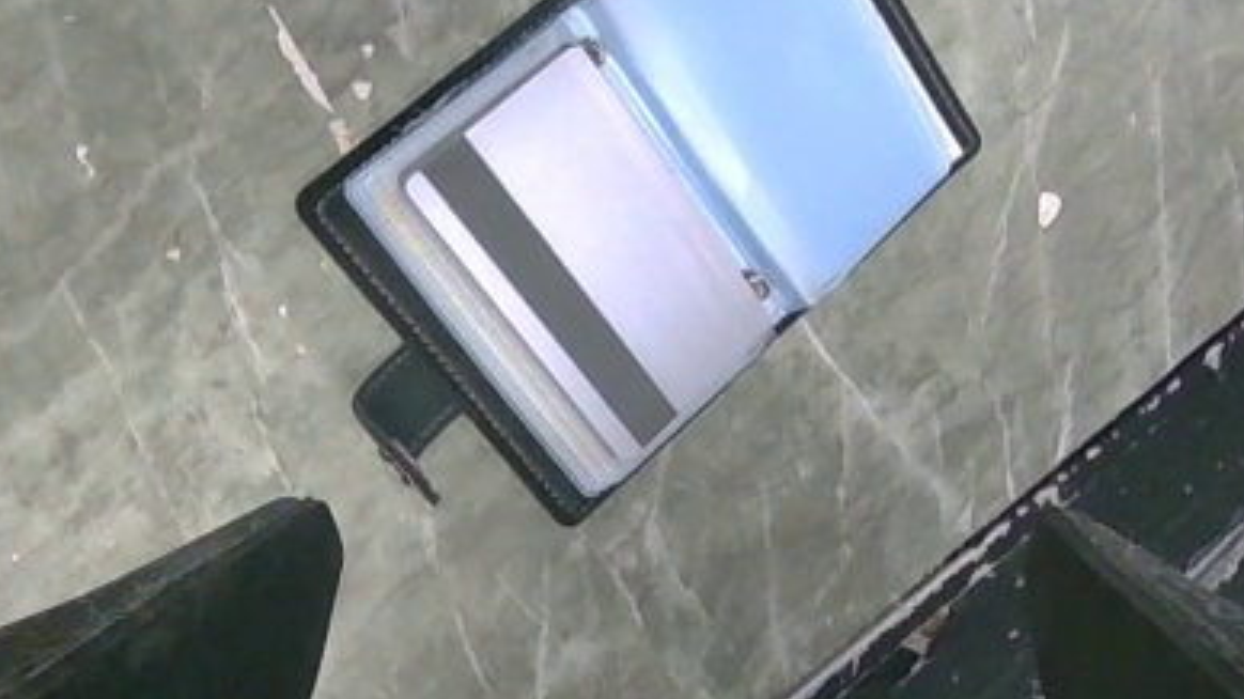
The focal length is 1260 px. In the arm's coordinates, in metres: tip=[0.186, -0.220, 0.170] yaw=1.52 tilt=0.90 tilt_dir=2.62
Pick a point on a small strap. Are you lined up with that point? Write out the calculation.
Small strap: pixel (405, 402)
Where the gripper would land if lowered straight down: (399, 400)
Error right in the picture ≈ 0.001 m
Error up in the picture ≈ -0.001 m
Picture right, in the arm's axes = (cos(yaw), sin(yaw)) = (cos(1.52), sin(1.52)) = (0.051, 0.999)
Picture up, in the arm's axes = (-sin(yaw), cos(yaw)) = (-0.999, 0.051)
Move = error right × picture right + error up × picture up = 0.001 × (0.051, 0.999) + (-0.001) × (-0.999, 0.051) = (0.001, 0.001) m
Target = tip + move = (0.186, -0.220) + (0.001, 0.001) = (0.187, -0.219) m
Distance to move = √(0.001² + 0.001²) = 0.001 m
Lined up (within 0.02 m)? 0.001 < 0.02, so yes
